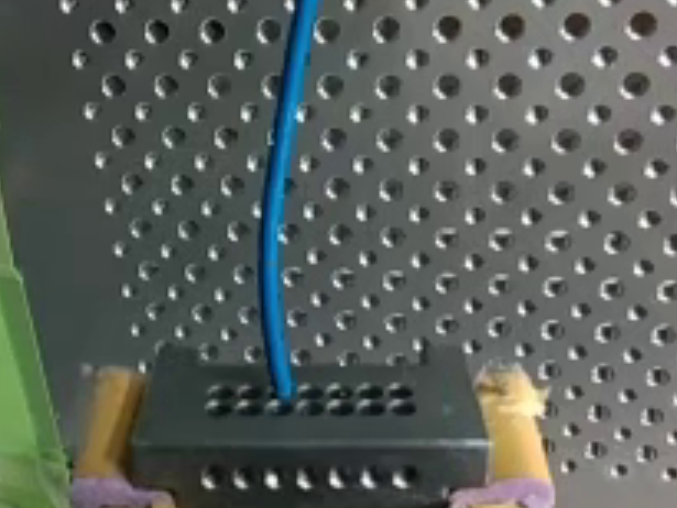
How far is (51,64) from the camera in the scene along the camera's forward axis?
0.352 metres

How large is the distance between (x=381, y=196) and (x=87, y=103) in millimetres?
112

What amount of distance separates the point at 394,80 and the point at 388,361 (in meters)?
0.121

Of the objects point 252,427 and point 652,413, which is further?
point 652,413

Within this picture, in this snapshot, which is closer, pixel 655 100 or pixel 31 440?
pixel 655 100

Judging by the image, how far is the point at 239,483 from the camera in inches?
4.34

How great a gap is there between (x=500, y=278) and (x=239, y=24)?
0.135m

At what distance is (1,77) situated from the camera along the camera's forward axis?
359 millimetres

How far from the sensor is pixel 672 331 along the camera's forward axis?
38.0cm

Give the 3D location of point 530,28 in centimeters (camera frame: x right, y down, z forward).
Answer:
(6.1, -7.3, 32.3)

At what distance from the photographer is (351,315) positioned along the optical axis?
399 mm

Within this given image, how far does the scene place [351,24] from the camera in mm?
329

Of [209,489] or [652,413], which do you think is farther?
[652,413]

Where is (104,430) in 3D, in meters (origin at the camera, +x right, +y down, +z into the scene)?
(-0.027, 0.021, 0.115)

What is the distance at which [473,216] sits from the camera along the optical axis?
0.366 metres

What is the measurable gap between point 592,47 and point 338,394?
0.234 meters

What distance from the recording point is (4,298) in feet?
1.363
